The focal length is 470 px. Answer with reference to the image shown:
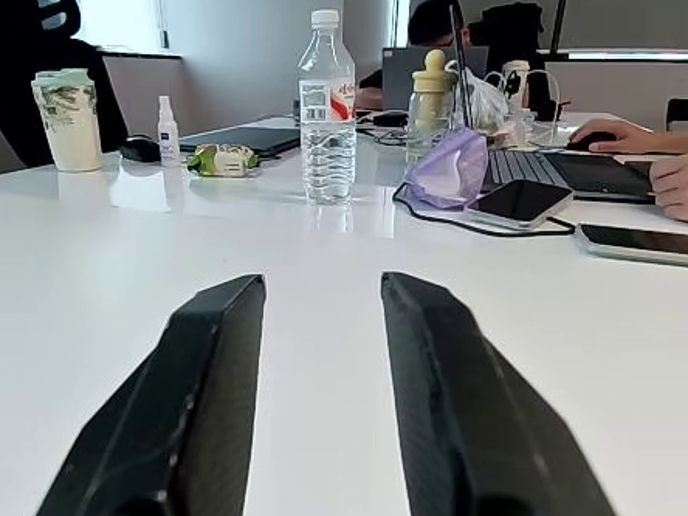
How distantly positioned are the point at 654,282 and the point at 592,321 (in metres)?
0.11

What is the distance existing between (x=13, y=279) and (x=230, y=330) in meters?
0.42

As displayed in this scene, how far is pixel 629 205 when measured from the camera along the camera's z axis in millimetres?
648

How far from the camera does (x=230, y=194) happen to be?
67.4cm

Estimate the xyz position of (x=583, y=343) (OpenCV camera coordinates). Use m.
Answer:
(0.162, 0.058, 0.325)

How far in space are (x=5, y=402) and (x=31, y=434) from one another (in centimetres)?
3.8

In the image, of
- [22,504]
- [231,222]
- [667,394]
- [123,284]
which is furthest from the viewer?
[231,222]

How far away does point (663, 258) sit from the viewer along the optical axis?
0.46 metres

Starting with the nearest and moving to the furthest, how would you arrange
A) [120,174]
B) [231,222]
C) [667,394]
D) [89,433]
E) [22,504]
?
1. [89,433]
2. [22,504]
3. [667,394]
4. [231,222]
5. [120,174]

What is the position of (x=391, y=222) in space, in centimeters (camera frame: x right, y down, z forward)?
(5.6, -4.3, 56.5)

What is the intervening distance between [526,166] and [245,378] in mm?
817

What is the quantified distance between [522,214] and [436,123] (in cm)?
34.1

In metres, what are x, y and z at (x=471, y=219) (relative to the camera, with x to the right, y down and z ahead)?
(0.153, -0.047, 0.569)

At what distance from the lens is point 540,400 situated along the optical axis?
64mm

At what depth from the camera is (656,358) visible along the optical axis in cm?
31.1

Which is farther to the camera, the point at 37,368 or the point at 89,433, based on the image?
the point at 37,368

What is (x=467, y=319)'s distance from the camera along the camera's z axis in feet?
0.24

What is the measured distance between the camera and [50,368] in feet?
0.93

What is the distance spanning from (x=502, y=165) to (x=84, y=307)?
696 mm

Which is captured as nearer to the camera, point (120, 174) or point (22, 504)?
point (22, 504)

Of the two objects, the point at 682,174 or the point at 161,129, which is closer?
the point at 682,174

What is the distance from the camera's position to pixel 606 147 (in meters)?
0.99

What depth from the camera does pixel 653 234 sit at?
1.680 ft
